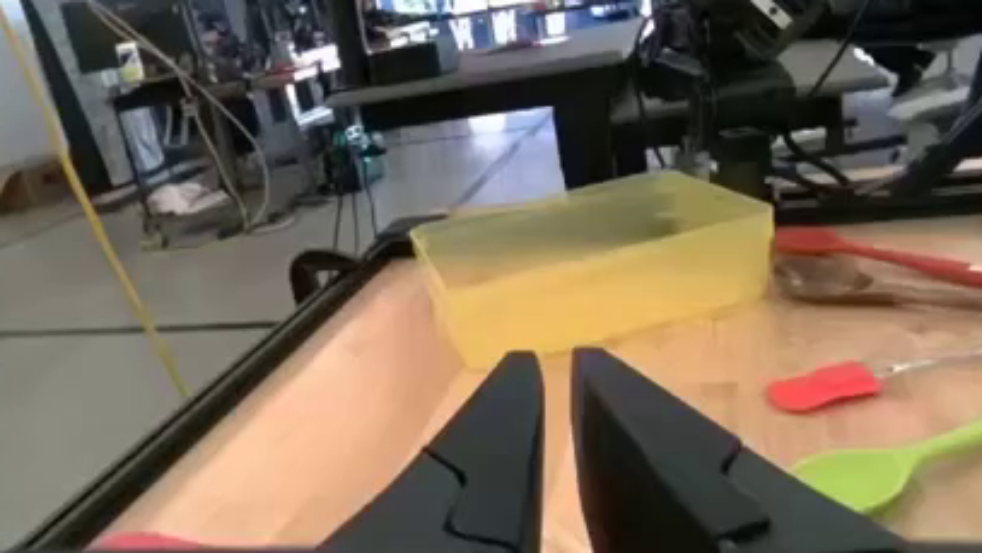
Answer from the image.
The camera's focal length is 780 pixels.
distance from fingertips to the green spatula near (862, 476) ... 31.5 cm
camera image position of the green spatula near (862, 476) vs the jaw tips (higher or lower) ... lower
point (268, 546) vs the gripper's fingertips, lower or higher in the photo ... lower
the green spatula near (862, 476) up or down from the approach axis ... down
